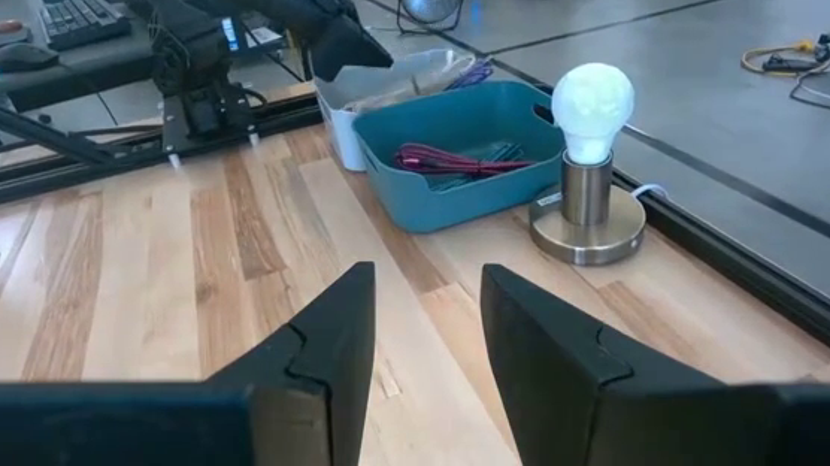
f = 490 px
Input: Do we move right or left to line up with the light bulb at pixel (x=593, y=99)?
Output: Right
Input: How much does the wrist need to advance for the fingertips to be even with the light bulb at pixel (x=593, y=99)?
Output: 25.9 cm
